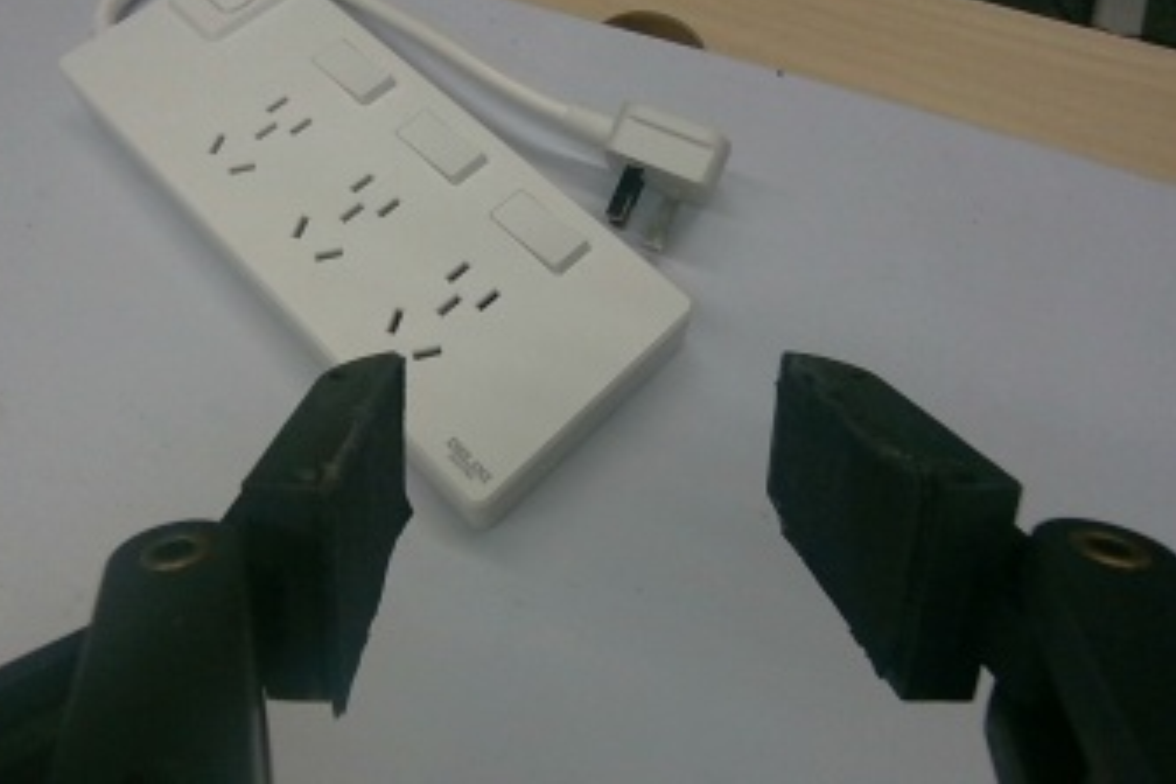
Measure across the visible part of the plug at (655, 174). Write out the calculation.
Real size ~ 3.3 cm
Endpoints: (608, 151), (702, 198)
Size in the image = sqrt((702 - 608)**2 + (198 - 151)**2) = 105 px
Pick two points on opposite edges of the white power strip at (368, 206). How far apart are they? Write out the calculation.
Real size ~ 8.3 cm
Endpoints: (271, 297), (466, 116)
Size in the image = sqrt((466 - 271)**2 + (297 - 116)**2) = 266 px
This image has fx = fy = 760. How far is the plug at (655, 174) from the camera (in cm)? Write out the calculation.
Distance from the camera = focal length * real size / size in the image = 760 * 3.3 / 105 = 23.9 cm
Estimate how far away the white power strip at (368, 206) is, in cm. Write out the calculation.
Distance from the camera = focal length * real size / size in the image = 760 * 8.3 / 266 = 23.7 cm
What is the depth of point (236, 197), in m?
0.230
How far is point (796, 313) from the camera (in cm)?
23.8
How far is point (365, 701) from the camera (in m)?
0.196
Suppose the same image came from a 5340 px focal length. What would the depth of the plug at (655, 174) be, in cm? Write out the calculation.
Distance from the camera = focal length * real size / size in the image = 5340 * 3.3 / 105 = 167.8 cm
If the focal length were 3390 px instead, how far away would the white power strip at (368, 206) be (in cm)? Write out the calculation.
Distance from the camera = focal length * real size / size in the image = 3390 * 8.3 / 266 = 105.8 cm
